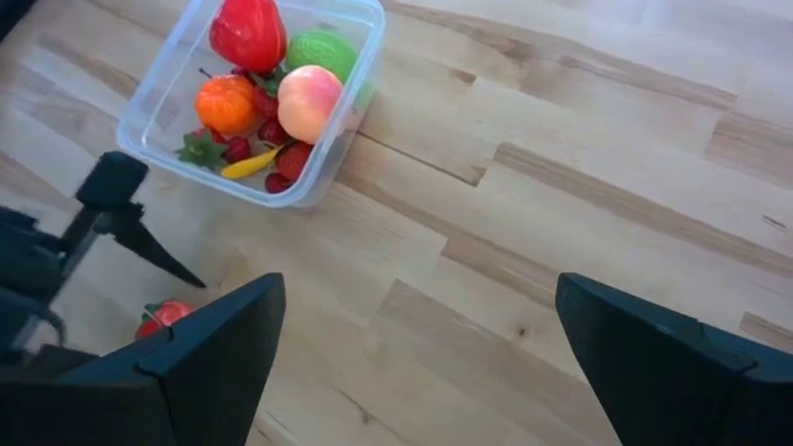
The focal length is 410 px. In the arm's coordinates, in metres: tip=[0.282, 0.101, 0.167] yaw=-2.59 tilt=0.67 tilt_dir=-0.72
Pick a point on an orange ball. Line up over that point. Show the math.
Orange ball: pixel (224, 98)
Going straight down, the gripper lands at: (470, 317)
Gap right in the image ≈ -0.182 m
Gap up in the image ≈ 0.170 m
Image right, in the arm's axes = (cos(yaw), sin(yaw)) = (cos(-2.59), sin(-2.59)) = (-0.852, -0.524)
Image up, in the arm's axes = (-sin(yaw), cos(yaw)) = (0.524, -0.852)
Move = gap right * image right + gap up * image up = -0.182 * (-0.852, -0.524) + 0.170 * (0.524, -0.852) = (0.244, -0.049) m
Target = tip + move = (0.282, 0.101) + (0.244, -0.049) = (0.526, 0.052) m
Distance to move = sqrt(0.244^2 + (-0.049)^2) = 0.249 m
Lined up already (within 0.02 m)? 0.249 >= 0.02, so no
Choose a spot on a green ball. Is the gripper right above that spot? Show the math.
Green ball: pixel (320, 48)
Going straight down, the gripper lands at: (470, 317)
Gap right in the image ≈ -0.100 m
Gap up in the image ≈ 0.200 m
Image right, in the arm's axes = (cos(yaw), sin(yaw)) = (cos(-2.59), sin(-2.59)) = (-0.852, -0.524)
Image up, in the arm's axes = (-sin(yaw), cos(yaw)) = (0.524, -0.852)
Move = gap right * image right + gap up * image up = -0.100 * (-0.852, -0.524) + 0.200 * (0.524, -0.852) = (0.190, -0.118) m
Target = tip + move = (0.282, 0.101) + (0.190, -0.118) = (0.472, -0.017) m
Distance to move = sqrt(0.190^2 + (-0.118)^2) = 0.224 m
Lined up (within 0.02 m)? 0.224 >= 0.02, so no
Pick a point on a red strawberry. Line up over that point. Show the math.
Red strawberry: pixel (290, 162)
Going straight down, the gripper lands at: (470, 317)
Gap right in the image ≈ -0.125 m
Gap up in the image ≈ 0.113 m
Image right, in the arm's axes = (cos(yaw), sin(yaw)) = (cos(-2.59), sin(-2.59)) = (-0.852, -0.524)
Image up, in the arm's axes = (-sin(yaw), cos(yaw)) = (0.524, -0.852)
Move = gap right * image right + gap up * image up = -0.125 * (-0.852, -0.524) + 0.113 * (0.524, -0.852) = (0.166, -0.031) m
Target = tip + move = (0.282, 0.101) + (0.166, -0.031) = (0.448, 0.070) m
Distance to move = sqrt(0.166^2 + (-0.031)^2) = 0.169 m
Lined up already (within 0.02 m)? 0.169 >= 0.02, so no
